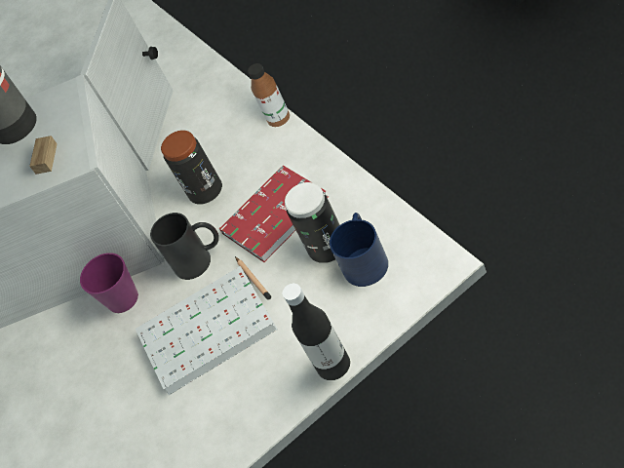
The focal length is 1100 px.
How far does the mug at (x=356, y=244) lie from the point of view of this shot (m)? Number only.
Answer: 1.98
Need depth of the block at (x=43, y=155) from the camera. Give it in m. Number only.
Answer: 1.92
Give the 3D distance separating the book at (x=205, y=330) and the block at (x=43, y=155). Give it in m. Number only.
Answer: 0.42
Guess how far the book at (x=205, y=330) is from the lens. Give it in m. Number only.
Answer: 1.97
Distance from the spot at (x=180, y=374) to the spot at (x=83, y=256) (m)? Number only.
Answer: 0.31
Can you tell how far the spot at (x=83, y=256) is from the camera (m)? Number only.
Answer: 2.05
